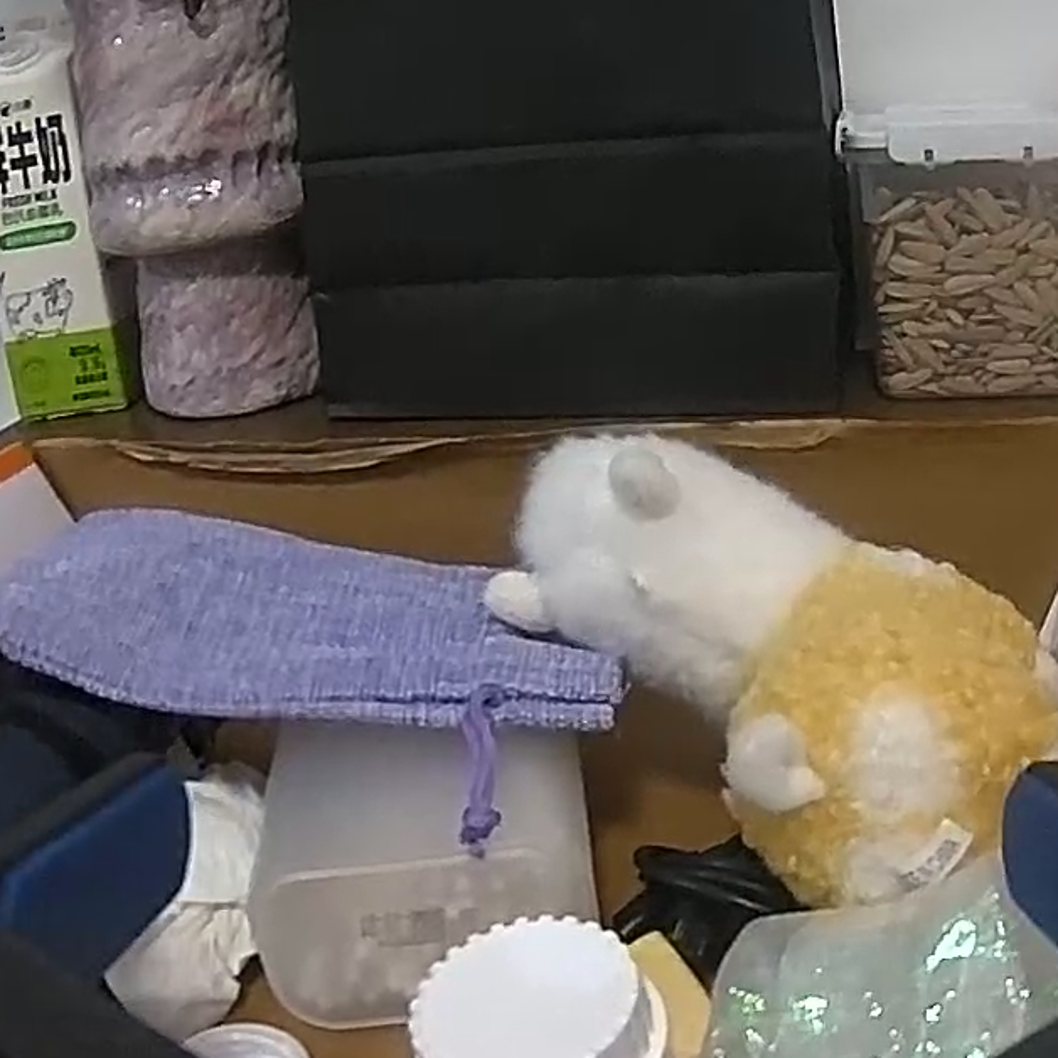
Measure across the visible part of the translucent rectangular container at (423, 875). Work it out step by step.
Actual size ~ 6.2 cm
Edges: (255, 892), (588, 820)
Size in the image = sqrt((588 - 255)**2 + (892 - 820)**2) = 341 px
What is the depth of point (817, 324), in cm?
54.2
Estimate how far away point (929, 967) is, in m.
0.153
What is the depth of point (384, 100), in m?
0.565
